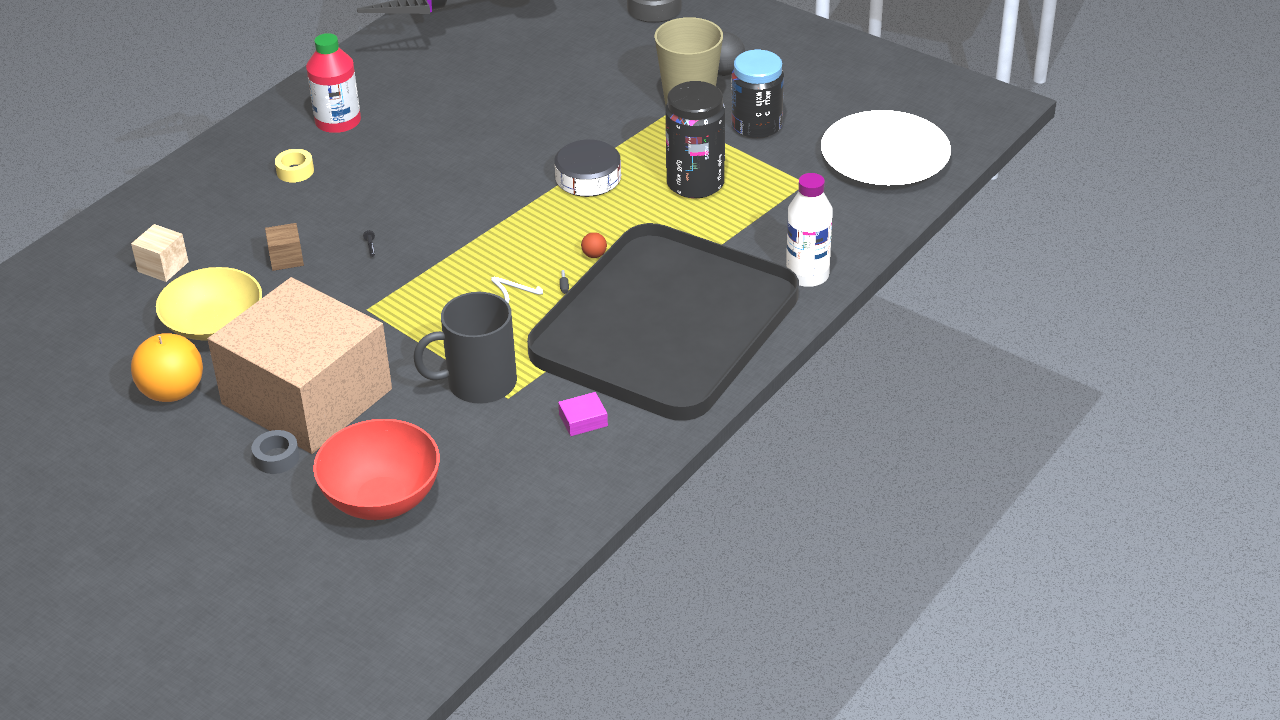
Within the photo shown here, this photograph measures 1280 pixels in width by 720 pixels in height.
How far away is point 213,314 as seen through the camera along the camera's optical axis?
7.758 ft

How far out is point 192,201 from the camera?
8.339ft

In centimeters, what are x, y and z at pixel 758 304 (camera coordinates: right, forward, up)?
(14.1, 235.7, 6.6)

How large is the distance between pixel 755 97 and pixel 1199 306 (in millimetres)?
1506

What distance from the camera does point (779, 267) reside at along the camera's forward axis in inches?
93.89

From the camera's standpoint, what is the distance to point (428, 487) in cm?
208.1

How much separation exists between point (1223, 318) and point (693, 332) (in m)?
1.738

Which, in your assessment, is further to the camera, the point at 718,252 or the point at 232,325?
the point at 718,252

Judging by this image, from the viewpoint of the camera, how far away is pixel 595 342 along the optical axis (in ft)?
7.585

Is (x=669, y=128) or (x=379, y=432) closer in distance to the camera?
(x=379, y=432)

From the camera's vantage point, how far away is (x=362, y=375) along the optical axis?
2205mm

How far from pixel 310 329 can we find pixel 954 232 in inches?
79.31

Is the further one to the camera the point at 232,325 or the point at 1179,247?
the point at 1179,247

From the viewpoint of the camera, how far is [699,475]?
3436 mm

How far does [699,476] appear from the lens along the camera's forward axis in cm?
343.4

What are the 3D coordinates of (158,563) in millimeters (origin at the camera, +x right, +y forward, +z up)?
(-502, 2068, -212)

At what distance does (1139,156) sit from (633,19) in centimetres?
164.2
